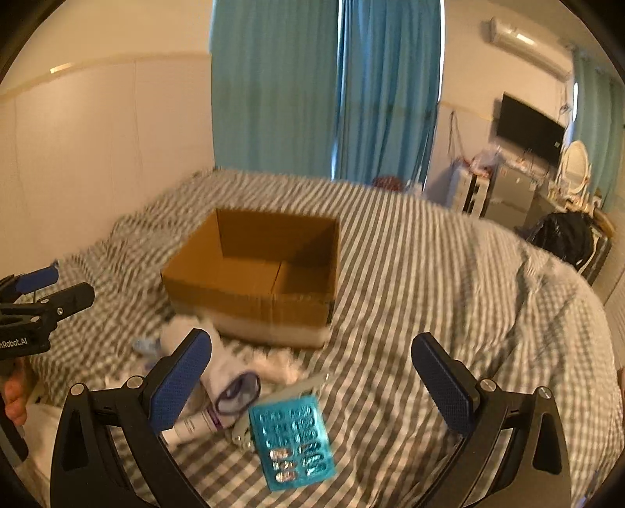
depth separation the spot at pixel 259,139 to the spot at pixel 360,153:
40.8 inches
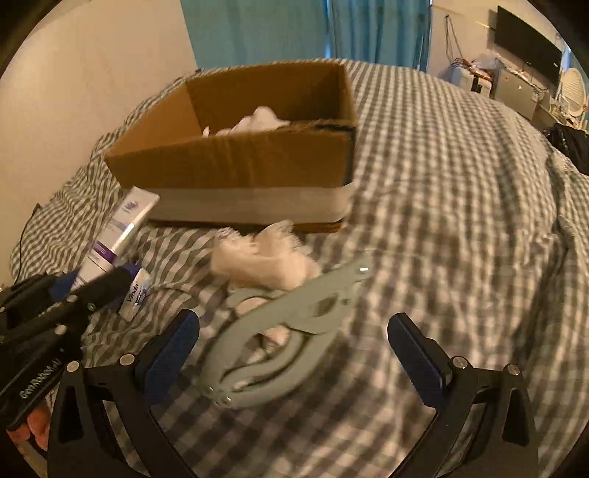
depth separation the spot at pixel 256,248 to the spot at pixel 323,264:
2.6 inches
